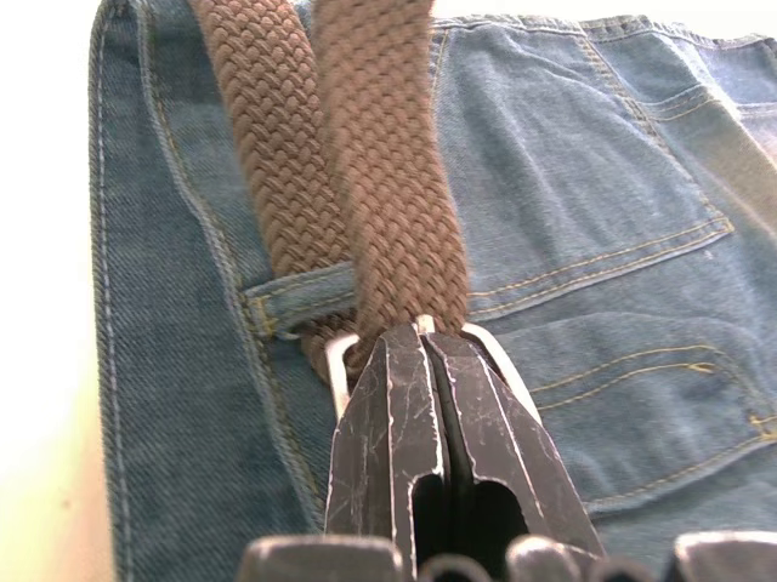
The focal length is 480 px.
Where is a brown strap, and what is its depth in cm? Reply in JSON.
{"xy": [403, 239], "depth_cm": 11.0}
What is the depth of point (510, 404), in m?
0.069
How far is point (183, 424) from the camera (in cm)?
10.9
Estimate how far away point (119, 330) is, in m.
0.116
